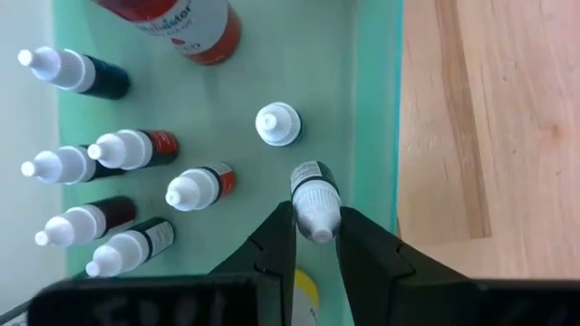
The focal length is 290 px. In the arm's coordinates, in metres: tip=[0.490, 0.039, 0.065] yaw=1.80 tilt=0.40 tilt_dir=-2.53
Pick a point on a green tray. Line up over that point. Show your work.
Green tray: at (314, 60)
Spot straight below the gripper: (319, 216)
Gap right in the image ≈ -0.005 m
Gap up in the image ≈ 0.073 m
Image right, in the arm's axes = (cos(yaw), sin(yaw)) = (cos(1.80), sin(1.80)) = (-0.227, 0.974)
Image up, in the arm's axes = (-sin(yaw), cos(yaw)) = (-0.974, -0.227)
Move = gap right × image right + gap up × image up = -0.005 × (-0.227, 0.974) + 0.073 × (-0.974, -0.227) = (-0.070, -0.021) m
Goal = tip + move = (0.490, 0.039) + (-0.070, -0.021) = (0.420, 0.018) m
Distance to move = √((-0.070)² + (-0.021)²) = 0.073 m
Lined up before the move (within 0.02 m)? 0.073 ≥ 0.02, so no
